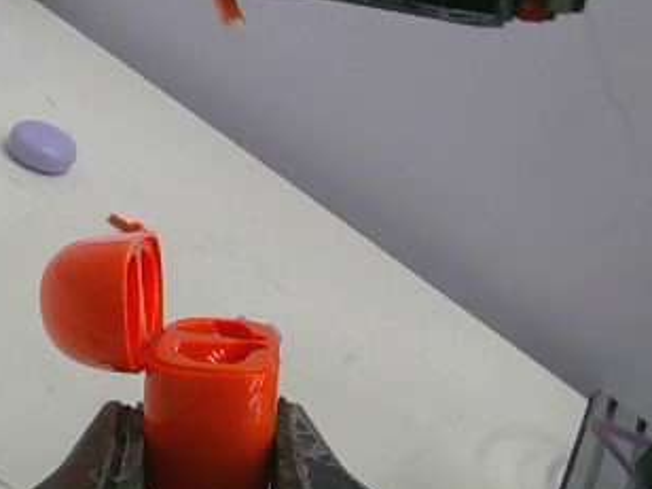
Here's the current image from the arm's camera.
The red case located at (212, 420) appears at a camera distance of 11.6 centimetres.
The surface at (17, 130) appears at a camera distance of 57.8 centimetres.
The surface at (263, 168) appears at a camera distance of 79.5 centimetres.
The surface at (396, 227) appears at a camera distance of 81.5 centimetres.
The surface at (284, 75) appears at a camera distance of 82.6 centimetres.
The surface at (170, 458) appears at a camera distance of 11.9 centimetres.
